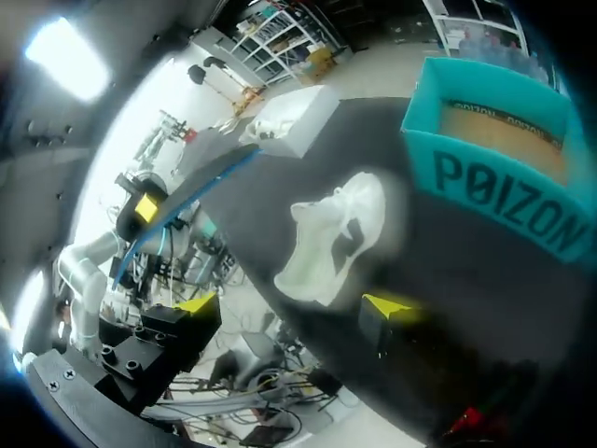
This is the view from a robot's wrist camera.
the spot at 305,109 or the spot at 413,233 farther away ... the spot at 305,109
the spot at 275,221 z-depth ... 22.5 in
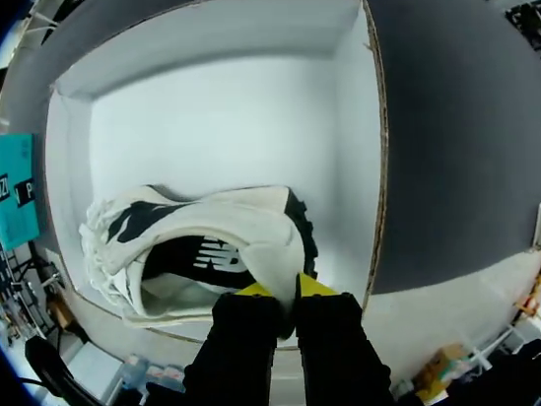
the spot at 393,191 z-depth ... 8.5 in
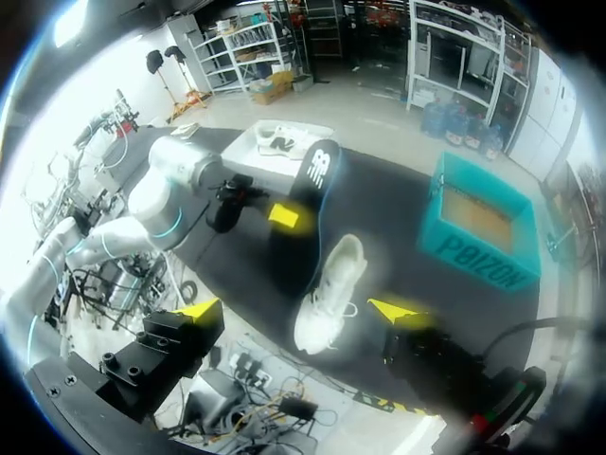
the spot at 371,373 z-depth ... 14.0 in
